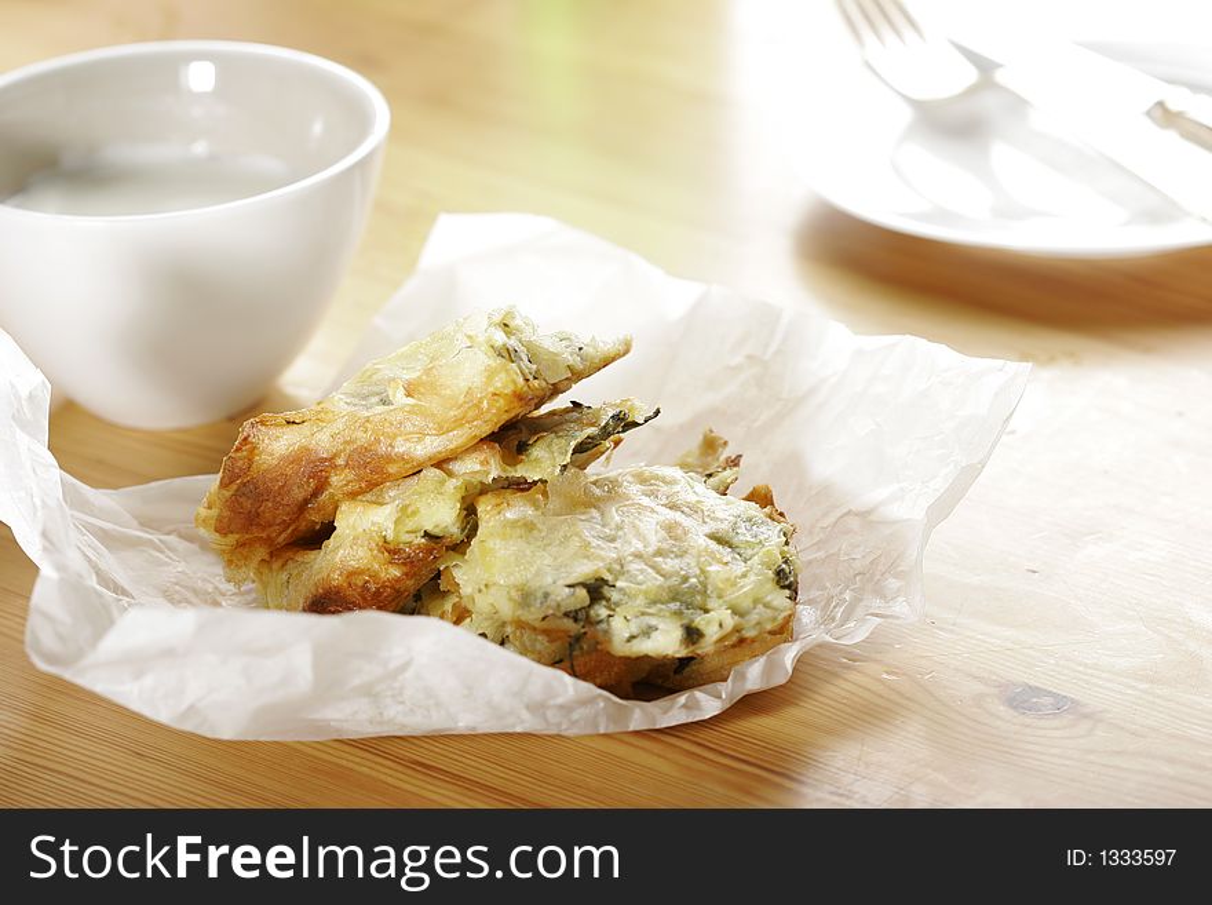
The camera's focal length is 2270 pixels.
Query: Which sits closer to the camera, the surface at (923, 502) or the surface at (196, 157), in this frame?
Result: That would be the surface at (923, 502).
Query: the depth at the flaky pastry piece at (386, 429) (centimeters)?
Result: It's roughly 50.7 cm from the lens.
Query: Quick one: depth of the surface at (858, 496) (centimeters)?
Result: It's roughly 56.6 cm from the lens.
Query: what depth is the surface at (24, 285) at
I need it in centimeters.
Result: Around 58.1 cm.
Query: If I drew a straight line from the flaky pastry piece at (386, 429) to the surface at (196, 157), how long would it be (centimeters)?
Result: 17.7 cm or so.
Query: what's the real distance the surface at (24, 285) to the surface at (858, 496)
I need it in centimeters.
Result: About 22.0 cm apart.
